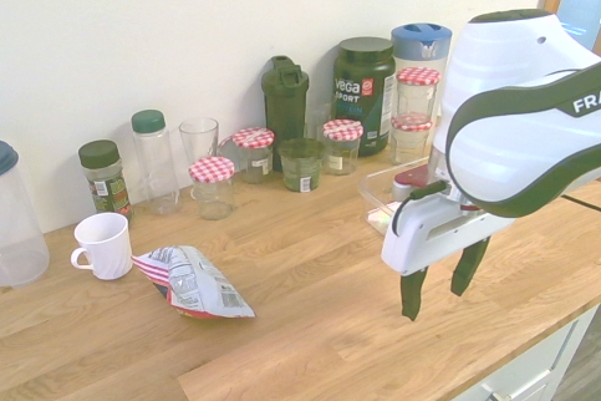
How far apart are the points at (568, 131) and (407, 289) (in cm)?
29.7
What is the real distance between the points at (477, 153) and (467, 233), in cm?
20.9
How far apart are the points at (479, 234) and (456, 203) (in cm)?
8.1
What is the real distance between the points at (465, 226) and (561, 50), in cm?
19.9
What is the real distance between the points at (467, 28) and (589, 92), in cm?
17.5
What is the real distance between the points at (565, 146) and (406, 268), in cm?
22.2
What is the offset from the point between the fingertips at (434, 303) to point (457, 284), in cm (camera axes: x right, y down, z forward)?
3.4, -2.3, 1.1
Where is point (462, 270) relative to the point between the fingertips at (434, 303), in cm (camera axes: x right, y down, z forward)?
3.4, -4.2, -0.3
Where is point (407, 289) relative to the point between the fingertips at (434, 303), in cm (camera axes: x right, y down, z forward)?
-5.0, -2.2, -4.5
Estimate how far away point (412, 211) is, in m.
0.504
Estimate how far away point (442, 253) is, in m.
0.548
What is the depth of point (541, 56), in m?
0.416
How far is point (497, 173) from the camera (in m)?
0.362
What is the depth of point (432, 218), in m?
0.505
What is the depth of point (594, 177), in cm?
38.2
